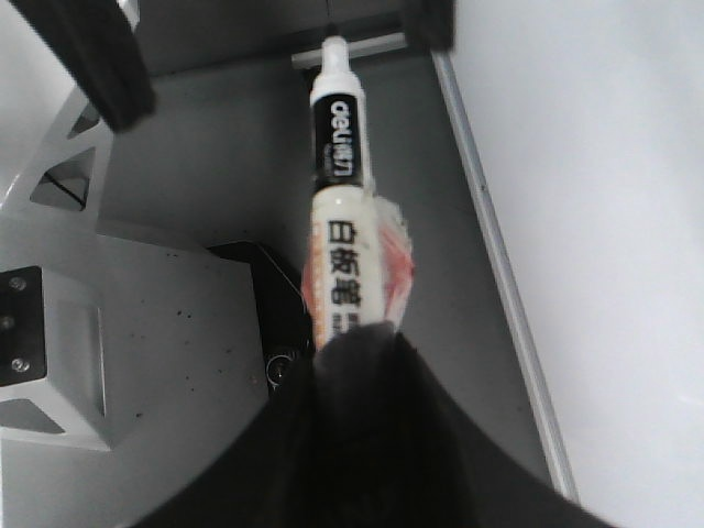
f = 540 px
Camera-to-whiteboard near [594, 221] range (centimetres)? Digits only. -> 35.0
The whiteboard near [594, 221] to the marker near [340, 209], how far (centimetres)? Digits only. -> 27.9
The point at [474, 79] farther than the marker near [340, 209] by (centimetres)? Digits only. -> 32.4
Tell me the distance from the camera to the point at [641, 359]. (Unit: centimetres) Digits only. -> 32.3
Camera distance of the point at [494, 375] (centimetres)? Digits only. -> 106.5
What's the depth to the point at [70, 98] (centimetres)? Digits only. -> 43.8
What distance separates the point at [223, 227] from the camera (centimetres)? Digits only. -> 118.9
